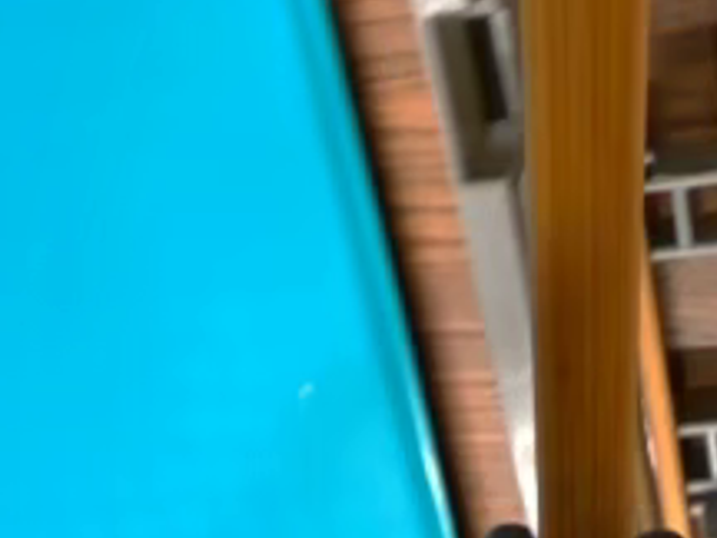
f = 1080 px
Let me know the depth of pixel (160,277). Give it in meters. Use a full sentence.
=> Seen from the camera, pixel (160,277) lies at a depth of 0.324 meters.
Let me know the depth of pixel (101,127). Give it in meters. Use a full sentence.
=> Seen from the camera, pixel (101,127) lies at a depth of 0.309 meters.
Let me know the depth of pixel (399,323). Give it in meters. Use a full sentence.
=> Seen from the camera, pixel (399,323) lies at a depth of 0.297 meters.
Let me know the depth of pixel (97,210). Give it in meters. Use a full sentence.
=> Seen from the camera, pixel (97,210) lies at a depth of 0.320 meters.
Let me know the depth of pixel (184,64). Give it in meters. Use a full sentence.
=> Seen from the camera, pixel (184,64) lies at a depth of 0.294 meters.
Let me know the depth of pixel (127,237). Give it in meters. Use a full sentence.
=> Seen from the camera, pixel (127,237) lies at a depth of 0.321 meters.
